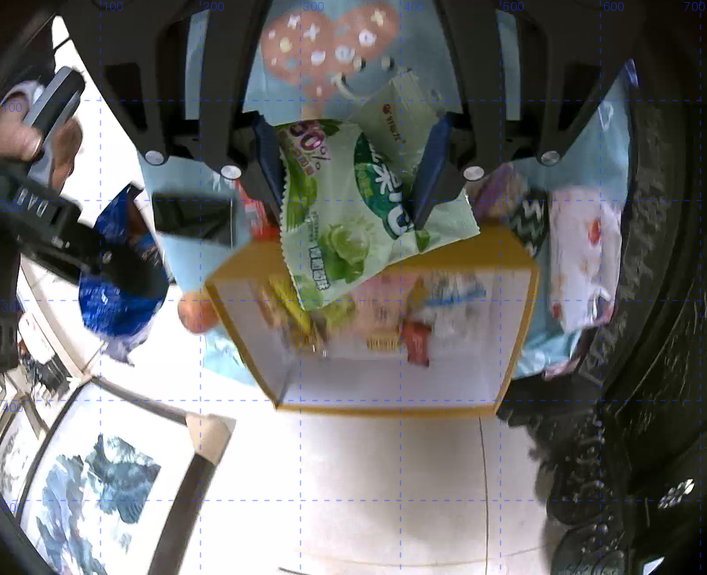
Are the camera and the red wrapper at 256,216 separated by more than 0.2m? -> yes
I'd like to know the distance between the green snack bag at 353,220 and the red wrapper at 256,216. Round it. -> 0.25m
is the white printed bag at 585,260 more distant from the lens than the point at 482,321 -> no
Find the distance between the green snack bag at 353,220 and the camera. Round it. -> 0.11m
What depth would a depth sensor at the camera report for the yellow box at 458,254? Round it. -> 0.22m
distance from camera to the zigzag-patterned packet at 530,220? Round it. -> 0.27m
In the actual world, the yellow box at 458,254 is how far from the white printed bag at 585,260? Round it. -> 0.18m
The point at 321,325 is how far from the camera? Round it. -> 0.39m
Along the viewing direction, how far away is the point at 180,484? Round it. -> 0.31m
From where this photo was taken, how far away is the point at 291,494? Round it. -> 0.34m
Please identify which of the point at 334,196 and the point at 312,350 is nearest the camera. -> the point at 334,196
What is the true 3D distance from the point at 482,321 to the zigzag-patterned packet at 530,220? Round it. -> 0.16m
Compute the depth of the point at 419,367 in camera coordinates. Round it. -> 0.40m
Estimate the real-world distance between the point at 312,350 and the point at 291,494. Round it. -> 0.25m
